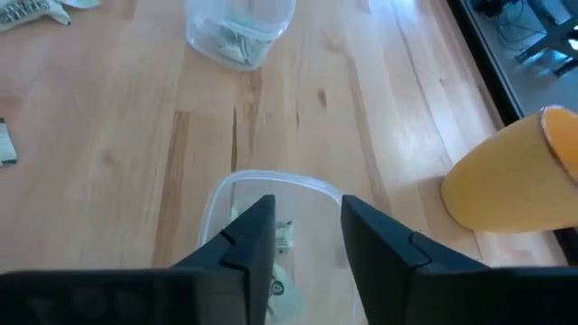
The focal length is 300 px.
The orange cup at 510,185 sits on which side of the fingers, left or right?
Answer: right
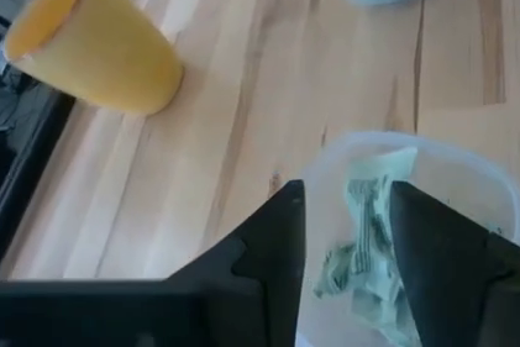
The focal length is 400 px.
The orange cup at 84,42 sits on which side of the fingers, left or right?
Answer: left
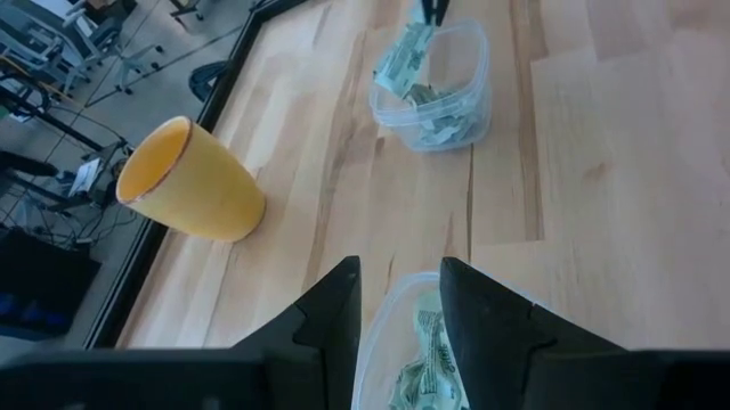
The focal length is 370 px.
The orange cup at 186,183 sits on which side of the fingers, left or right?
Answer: left
